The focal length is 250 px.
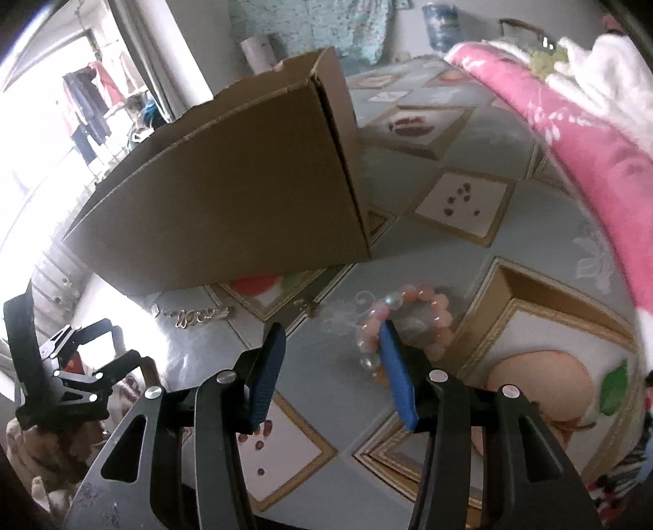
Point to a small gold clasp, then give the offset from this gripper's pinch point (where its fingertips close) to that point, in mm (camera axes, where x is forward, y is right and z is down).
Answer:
(307, 305), offset (28, -18, -13)

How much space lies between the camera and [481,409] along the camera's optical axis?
6.2 cm

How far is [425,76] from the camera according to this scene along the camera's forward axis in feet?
1.17

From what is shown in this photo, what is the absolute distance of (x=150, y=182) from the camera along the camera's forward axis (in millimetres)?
105

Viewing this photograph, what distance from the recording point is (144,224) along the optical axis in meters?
0.13

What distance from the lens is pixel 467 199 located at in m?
0.16

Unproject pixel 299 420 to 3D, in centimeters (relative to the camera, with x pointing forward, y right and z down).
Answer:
(11.5, -1.9, 8.1)

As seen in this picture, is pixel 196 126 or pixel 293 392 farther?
pixel 196 126

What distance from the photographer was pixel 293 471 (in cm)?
9.9

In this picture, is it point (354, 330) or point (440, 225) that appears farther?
point (440, 225)

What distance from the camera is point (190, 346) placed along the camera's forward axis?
164mm

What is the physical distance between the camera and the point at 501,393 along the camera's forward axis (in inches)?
2.46

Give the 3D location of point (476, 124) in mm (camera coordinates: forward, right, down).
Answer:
(211, 158, -159)

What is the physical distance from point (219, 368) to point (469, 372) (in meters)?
0.15

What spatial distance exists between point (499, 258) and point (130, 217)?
0.788ft

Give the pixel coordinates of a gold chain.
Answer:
(196, 314)

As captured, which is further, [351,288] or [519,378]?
[351,288]

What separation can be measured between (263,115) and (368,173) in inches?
5.95

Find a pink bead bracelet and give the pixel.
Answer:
[412, 314]

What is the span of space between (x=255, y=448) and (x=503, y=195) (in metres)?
0.23
